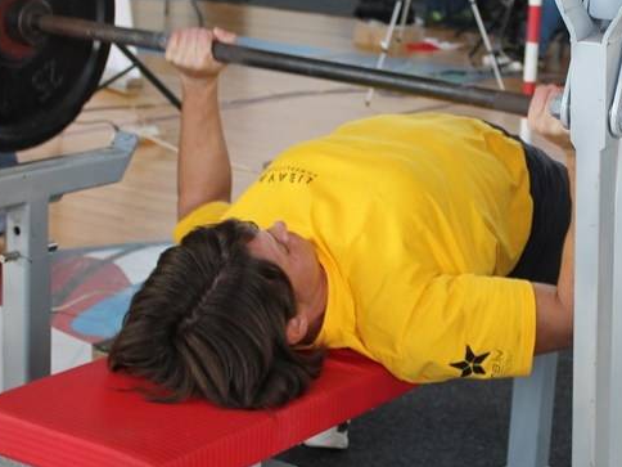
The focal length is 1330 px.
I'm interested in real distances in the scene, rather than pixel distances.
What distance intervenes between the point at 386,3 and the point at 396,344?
299 inches

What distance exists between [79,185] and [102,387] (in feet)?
2.65

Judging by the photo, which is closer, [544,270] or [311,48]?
[544,270]

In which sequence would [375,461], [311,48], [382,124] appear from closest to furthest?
[382,124] → [375,461] → [311,48]

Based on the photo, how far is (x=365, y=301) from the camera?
1.90 meters

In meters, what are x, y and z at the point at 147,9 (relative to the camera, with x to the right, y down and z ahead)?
(-1.15, -1.57, 9.45)

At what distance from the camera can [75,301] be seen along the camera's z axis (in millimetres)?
3549

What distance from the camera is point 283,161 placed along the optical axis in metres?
2.13

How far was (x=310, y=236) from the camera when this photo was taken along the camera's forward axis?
1.95m

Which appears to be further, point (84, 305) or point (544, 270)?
point (84, 305)

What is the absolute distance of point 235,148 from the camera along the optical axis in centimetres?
537

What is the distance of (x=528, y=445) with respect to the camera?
2.61m

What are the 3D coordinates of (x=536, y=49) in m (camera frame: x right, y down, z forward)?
(0.84, -0.68, 4.89)

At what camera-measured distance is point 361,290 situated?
1.91m

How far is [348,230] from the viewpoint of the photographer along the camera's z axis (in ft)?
6.31

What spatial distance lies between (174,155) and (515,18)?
14.3ft

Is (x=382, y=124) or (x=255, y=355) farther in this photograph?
(x=382, y=124)

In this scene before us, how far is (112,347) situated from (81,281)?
191 cm

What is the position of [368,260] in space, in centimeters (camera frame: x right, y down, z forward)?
(8, 4, 189)

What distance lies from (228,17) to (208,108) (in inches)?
283

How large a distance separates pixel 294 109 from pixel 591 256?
4.94 metres

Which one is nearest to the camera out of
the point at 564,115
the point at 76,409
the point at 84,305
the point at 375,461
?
the point at 564,115

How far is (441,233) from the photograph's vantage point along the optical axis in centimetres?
196
